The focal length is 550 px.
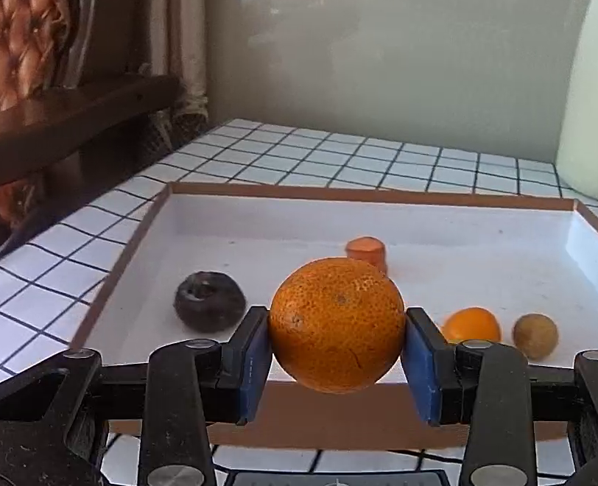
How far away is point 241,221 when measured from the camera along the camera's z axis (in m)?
0.43

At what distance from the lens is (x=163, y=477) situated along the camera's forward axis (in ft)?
0.21

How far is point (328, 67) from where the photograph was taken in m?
0.70

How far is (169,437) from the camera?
0.243 feet

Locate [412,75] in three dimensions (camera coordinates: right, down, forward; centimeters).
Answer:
(14.3, -21.2, 66.8)

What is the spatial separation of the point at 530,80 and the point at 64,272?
559mm

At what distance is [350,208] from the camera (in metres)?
0.42

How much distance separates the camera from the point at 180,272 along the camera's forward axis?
1.269 ft

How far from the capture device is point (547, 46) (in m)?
0.59

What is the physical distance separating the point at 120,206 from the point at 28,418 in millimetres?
421

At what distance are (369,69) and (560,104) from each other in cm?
25.0

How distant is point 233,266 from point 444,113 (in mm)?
404

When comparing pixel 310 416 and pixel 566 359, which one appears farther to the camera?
pixel 566 359

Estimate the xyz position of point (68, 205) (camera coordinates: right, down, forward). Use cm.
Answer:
(-27.6, -4.0, 61.8)

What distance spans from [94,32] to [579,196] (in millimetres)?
588

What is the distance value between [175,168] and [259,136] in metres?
0.15

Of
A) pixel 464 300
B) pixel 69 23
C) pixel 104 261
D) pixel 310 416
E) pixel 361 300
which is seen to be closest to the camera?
pixel 361 300

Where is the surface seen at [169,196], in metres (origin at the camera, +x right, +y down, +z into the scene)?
(-0.100, -0.035, 0.415)

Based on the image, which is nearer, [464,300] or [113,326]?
[113,326]

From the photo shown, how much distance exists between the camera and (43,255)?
40.2cm

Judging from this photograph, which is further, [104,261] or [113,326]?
[104,261]

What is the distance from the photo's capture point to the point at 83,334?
0.26 metres

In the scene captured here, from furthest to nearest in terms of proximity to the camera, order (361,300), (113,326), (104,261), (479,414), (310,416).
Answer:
(104,261)
(113,326)
(310,416)
(361,300)
(479,414)
